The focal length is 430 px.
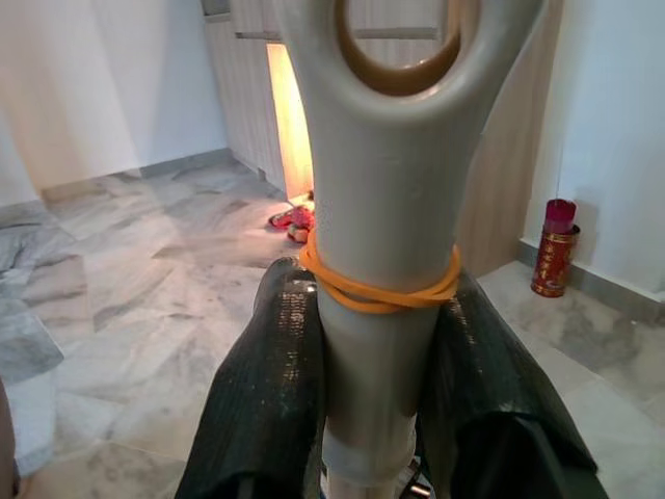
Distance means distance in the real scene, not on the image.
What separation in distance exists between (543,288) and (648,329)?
0.28 m

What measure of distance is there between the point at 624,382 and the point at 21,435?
4.786ft

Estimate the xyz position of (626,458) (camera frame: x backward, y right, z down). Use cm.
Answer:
(-87.6, 60.1, 43.4)

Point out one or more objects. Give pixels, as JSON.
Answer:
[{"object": "orange rubber band", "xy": [379, 292]}]

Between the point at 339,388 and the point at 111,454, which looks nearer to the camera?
the point at 339,388

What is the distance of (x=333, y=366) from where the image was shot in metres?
0.07

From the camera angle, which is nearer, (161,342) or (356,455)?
(356,455)

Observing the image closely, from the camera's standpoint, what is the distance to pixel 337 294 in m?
0.06

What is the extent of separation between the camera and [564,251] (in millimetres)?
1237

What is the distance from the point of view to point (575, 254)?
1.32m

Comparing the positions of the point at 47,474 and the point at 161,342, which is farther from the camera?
the point at 161,342

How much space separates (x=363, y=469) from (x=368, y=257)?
0.06 metres

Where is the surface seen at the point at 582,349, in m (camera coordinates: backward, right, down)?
(-1.132, 0.662, 0.270)

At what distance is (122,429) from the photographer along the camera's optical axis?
1.00m

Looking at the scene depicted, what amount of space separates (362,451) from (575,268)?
1.45m

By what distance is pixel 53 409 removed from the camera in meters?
1.07

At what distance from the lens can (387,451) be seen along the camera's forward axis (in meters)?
0.09

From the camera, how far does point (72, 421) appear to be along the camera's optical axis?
1.03m
